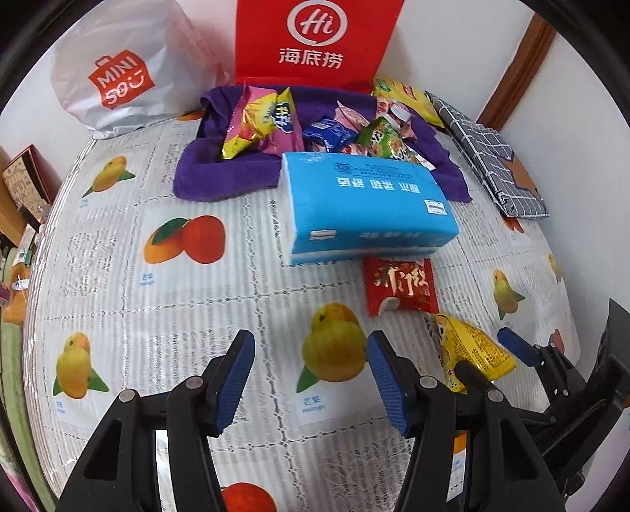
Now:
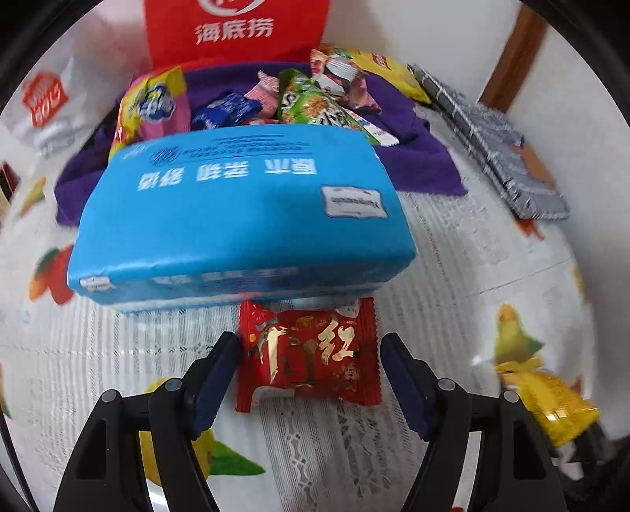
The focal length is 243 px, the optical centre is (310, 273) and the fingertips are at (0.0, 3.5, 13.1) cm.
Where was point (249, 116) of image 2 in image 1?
[348, 141]
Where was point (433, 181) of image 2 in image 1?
[453, 193]
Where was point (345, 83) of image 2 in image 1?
[402, 123]
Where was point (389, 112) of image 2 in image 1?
[423, 142]
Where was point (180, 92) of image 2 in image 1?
[293, 110]
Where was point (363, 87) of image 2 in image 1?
[408, 123]
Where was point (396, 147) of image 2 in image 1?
[435, 172]
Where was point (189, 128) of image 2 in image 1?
[302, 140]
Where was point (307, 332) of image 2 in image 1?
[406, 270]
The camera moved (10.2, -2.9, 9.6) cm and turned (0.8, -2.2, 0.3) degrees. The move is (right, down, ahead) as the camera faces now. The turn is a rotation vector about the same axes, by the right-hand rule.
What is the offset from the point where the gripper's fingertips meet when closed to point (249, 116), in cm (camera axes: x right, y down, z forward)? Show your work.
Match in image 1: (348, 141)
Lens distortion: too large to triangulate
Depth by eye ≈ 15.5 cm
Right of the camera ≈ -4.7 cm
Down from the camera ≈ -12.2 cm
From the fingertips = (right, down, depth) - fingertips = (-4.7, -12.2, 15.5) - (0.0, 3.5, 13.1) = (-4.7, -15.7, 2.4) cm
Between the fingers? no
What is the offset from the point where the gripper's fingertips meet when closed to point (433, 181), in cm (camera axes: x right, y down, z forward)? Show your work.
Match in image 1: (453, 193)
Lens distortion: too large to triangulate
Depth by eye ≈ 17.9 cm
Right of the camera ≈ 10.6 cm
Down from the camera ≈ -8.0 cm
From the fingertips = (right, down, depth) - fingertips = (10.6, -8.0, 17.9) - (0.0, 3.5, 13.1) = (10.6, -11.5, 4.8) cm
Between the fingers? no
